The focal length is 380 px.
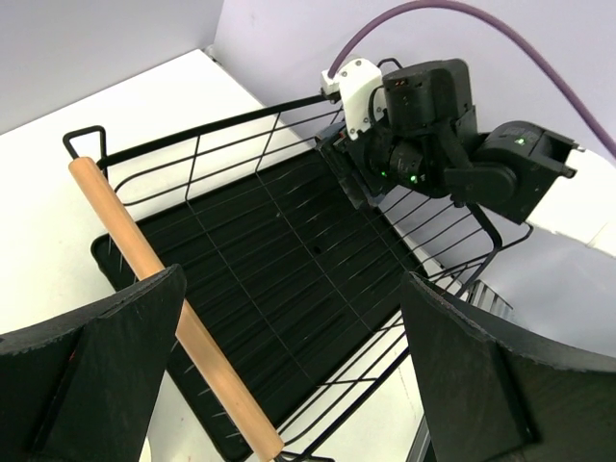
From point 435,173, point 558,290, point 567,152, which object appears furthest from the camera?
point 558,290

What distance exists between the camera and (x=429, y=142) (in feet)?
1.12

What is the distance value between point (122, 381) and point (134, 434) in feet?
0.06

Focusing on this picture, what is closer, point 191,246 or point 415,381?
point 191,246

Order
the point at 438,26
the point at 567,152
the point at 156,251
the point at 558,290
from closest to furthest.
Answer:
the point at 567,152 → the point at 156,251 → the point at 438,26 → the point at 558,290

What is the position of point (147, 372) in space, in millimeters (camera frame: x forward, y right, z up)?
(116, -49, -43)

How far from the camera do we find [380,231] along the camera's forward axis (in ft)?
2.09

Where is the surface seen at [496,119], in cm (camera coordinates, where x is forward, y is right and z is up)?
(54.3, 27.5, 16.5)

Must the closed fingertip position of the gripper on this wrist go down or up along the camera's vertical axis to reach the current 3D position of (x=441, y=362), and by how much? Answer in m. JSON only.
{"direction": "down", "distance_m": 0.018}

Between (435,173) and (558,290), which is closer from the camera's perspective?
(435,173)

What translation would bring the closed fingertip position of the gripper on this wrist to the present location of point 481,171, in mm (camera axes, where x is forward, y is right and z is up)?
(160, 150, 69)

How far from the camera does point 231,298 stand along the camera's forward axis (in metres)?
0.48

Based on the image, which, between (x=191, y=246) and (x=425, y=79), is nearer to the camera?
(x=425, y=79)

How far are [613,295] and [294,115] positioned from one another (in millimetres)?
625

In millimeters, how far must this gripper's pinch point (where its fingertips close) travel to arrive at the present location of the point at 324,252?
423

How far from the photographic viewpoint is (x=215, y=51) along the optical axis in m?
0.73

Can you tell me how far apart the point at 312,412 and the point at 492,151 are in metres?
0.38

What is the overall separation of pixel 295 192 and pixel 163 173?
20.0cm

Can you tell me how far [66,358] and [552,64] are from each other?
58.7cm

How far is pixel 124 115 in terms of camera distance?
22.47 inches

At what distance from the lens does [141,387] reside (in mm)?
111

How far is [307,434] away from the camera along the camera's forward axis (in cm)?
47.8

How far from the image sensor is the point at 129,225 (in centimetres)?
26.6

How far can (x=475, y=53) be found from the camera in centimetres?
50.4

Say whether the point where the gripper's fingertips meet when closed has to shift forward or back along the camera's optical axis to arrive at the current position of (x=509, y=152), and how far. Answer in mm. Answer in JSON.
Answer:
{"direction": "forward", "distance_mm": 150}

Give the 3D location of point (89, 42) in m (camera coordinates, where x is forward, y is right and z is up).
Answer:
(0.493, -0.288, 0.252)

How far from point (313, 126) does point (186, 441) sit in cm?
51.8
